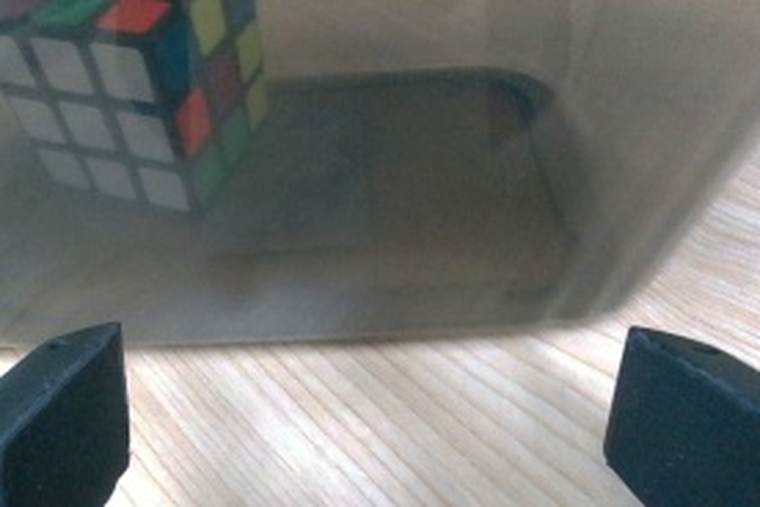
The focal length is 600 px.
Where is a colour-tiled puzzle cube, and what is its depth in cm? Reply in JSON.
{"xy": [128, 75], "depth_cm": 8.6}
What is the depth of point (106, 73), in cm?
8.6
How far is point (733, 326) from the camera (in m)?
0.149
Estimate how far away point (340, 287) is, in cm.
13.4
